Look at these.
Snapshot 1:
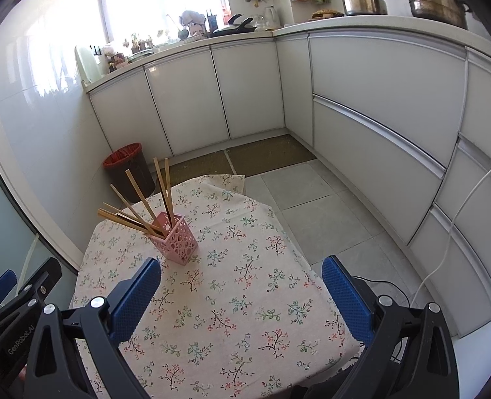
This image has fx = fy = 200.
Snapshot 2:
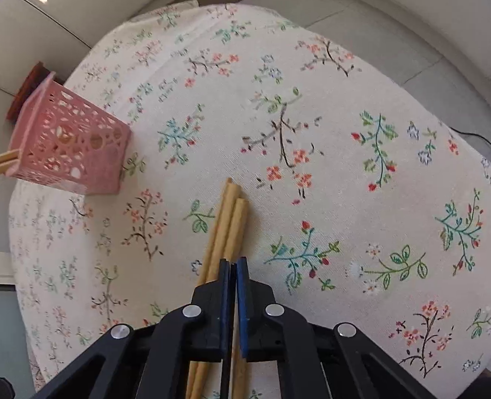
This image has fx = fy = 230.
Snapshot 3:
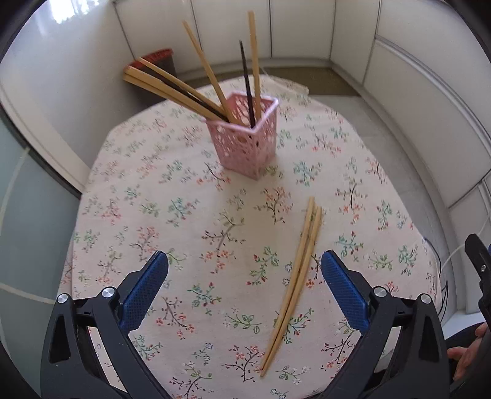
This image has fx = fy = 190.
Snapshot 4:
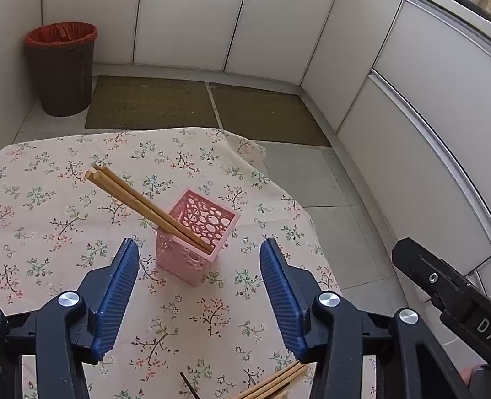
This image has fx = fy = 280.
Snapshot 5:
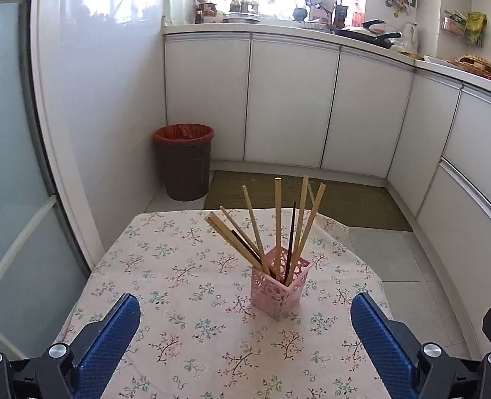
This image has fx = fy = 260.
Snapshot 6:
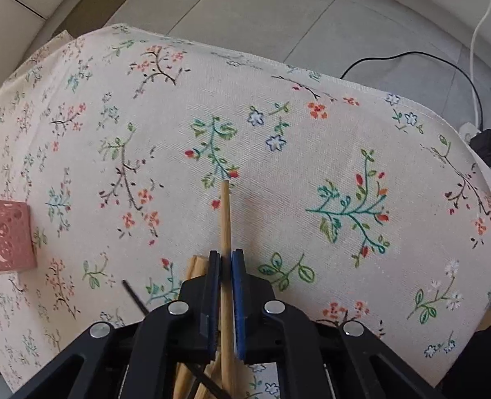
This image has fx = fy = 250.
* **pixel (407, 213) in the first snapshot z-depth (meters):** 0.508
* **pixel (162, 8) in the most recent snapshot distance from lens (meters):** 0.508
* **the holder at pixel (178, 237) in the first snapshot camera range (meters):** 0.417
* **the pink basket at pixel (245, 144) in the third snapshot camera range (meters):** 0.226
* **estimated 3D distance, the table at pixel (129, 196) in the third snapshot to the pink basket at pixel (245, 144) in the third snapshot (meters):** 0.230
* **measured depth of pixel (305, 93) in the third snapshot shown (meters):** 0.493
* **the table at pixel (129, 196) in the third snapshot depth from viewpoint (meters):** 0.296
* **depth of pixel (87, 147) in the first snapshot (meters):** 0.827
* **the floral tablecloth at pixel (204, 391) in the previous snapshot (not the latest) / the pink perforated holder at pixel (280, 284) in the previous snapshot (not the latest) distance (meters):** 0.202
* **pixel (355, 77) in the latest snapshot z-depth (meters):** 0.379
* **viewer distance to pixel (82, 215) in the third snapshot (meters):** 0.288
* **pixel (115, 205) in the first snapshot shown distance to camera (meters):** 1.048
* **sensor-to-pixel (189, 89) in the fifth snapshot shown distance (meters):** 1.160
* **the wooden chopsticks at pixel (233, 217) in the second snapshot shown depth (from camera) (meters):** 0.137
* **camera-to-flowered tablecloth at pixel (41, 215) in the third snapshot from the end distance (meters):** 0.352
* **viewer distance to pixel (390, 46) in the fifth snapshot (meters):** 1.108
